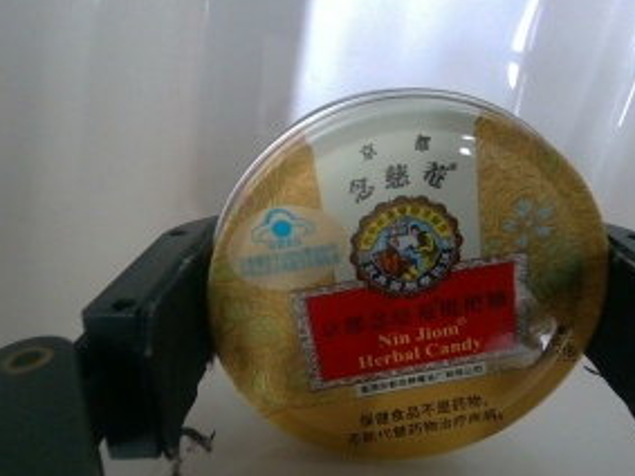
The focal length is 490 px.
Query: Quick one: depth of the round gold candy tin at (x=409, y=272)?
Result: Roughly 3.1 inches.
Query: Quick check: how far is point (x=155, y=275) from point (x=492, y=333)?
Result: Roughly 2.2 inches.
